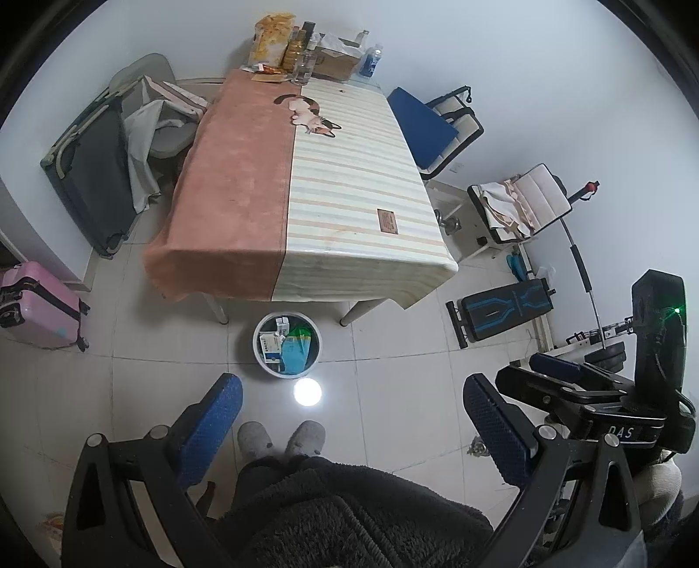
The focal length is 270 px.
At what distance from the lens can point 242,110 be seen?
655 millimetres

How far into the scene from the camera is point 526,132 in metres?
1.361

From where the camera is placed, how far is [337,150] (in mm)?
710

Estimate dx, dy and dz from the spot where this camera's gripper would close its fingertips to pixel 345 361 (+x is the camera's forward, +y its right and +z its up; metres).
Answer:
(1.107, -0.028, -0.263)

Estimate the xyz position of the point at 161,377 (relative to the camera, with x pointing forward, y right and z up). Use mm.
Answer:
(899, -811, -337)

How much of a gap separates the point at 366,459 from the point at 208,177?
1263 mm

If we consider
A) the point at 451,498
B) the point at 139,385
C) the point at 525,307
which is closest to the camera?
the point at 139,385

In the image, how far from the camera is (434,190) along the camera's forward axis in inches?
79.88

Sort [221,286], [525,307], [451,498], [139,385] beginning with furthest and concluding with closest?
1. [525,307]
2. [451,498]
3. [139,385]
4. [221,286]

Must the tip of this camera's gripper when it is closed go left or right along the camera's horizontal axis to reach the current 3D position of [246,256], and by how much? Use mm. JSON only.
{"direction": "left", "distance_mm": 218}

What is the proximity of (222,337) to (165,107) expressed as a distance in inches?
44.12

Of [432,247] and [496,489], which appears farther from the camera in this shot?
[496,489]

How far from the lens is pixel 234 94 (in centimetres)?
68.0

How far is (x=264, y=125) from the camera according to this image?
0.656m

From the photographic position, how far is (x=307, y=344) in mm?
957

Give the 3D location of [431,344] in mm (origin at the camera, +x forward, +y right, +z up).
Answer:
(1451, 450, -256)

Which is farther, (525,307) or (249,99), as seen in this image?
(525,307)

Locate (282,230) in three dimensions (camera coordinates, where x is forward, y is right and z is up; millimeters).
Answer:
(547, -147, 144)

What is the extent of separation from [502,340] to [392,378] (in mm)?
970

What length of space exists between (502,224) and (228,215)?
152.8 centimetres

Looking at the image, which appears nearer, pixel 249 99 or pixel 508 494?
pixel 249 99

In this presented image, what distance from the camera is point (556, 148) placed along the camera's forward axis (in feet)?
4.684

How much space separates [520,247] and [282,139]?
2235mm

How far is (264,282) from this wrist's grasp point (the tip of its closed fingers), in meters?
0.560

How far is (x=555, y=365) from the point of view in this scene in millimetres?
191

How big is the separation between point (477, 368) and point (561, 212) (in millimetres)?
1187

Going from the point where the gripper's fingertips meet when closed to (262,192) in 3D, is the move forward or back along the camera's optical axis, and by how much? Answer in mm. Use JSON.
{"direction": "forward", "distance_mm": 435}
